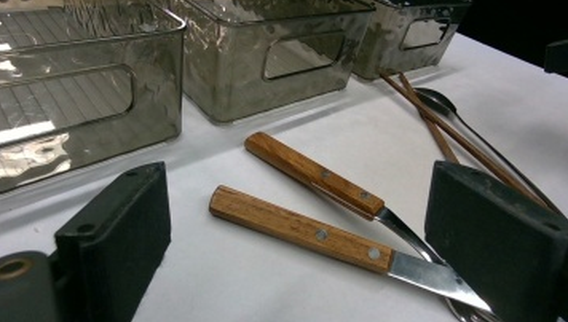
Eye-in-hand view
[request] Guess how far pixel (359, 158) is from the lens. (in centimeters)
[reply] around 25.6 centimetres
[request] Depth check: is pixel (394, 40) in front of pixel (280, 161) from the camera's point of view?
[reply] no
[request] How far is pixel (5, 211) from where the picture was taken in centimeters?
[reply] around 16.5 centimetres
[request] Depth estimate for pixel (337, 203), please. (in centimeters)
[reply] around 21.5 centimetres
